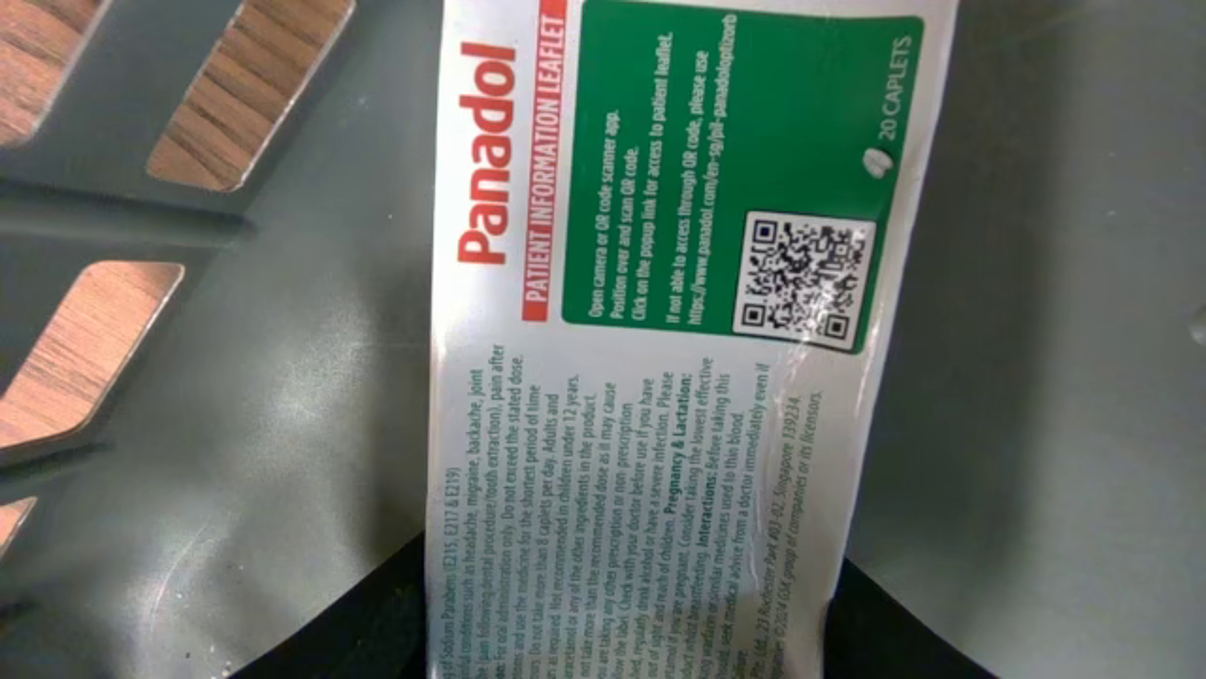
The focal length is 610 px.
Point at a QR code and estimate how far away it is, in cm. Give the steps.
Location: (805, 257)
Endpoints: (742, 271), (865, 287)
Size in the image = √((865 − 742)² + (287 − 271)²) = 124 px
Real size ≈ 1.2 cm
Distance from the camera = focal length × real size / size in the image = 610 × 1.2 / 124 = 5.9 cm
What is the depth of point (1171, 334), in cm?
9.0
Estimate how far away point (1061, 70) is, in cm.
8.5
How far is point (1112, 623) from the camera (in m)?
0.098
